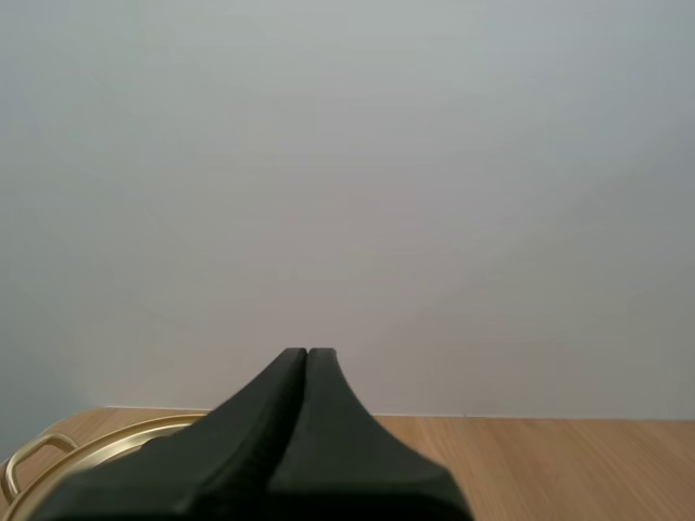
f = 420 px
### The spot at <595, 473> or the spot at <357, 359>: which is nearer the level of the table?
spot at <595, 473>

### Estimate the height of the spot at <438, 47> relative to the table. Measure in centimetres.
40.5

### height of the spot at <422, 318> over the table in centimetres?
11.9

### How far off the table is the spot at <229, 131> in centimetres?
32.3

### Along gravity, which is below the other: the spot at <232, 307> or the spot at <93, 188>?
spot at <232, 307>

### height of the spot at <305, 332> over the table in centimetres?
10.0

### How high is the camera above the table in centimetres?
27.5

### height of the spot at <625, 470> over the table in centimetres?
0.0

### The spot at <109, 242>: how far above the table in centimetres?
20.2

